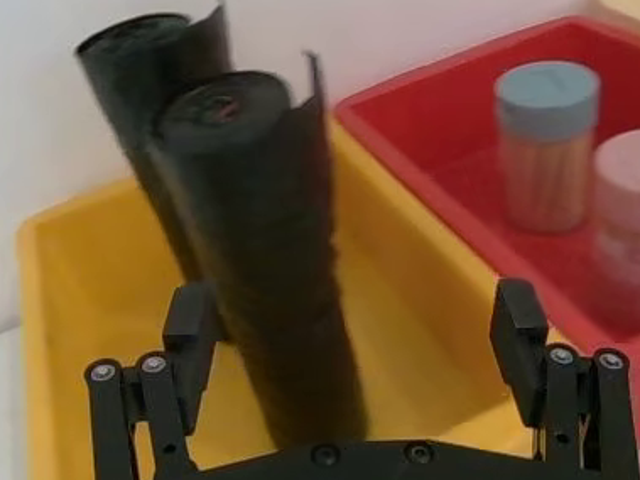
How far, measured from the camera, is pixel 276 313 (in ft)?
0.713

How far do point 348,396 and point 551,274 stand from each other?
14.7 cm

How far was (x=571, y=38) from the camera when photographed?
423mm

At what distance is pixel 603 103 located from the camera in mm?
418

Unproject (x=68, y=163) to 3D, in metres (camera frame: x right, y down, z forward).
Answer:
(-0.142, -0.044, 0.383)

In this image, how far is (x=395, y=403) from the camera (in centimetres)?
30.1

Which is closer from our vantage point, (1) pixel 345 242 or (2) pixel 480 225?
(2) pixel 480 225

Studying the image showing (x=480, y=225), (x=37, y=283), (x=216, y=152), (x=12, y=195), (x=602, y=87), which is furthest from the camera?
(x=602, y=87)

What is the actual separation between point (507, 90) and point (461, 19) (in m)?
0.109

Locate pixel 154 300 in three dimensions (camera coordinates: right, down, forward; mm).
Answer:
(-97, 35, 396)

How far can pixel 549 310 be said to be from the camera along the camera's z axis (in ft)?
0.781

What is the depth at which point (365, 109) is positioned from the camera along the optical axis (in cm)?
39.9

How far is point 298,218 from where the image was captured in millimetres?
199

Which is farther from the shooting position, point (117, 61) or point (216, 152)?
point (117, 61)

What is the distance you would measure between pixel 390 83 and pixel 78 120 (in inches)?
7.18

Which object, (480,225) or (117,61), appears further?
(480,225)

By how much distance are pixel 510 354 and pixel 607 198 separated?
142mm

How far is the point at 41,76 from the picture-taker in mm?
355

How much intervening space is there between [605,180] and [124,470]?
21.9 centimetres

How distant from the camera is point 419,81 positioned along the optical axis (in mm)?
404

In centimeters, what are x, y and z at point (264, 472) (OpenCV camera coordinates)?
(-0.9, 3.8, 10.9)

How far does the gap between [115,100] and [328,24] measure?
0.173m

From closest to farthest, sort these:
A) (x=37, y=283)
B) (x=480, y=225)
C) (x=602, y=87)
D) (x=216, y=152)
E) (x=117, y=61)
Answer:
(x=216, y=152), (x=117, y=61), (x=480, y=225), (x=37, y=283), (x=602, y=87)
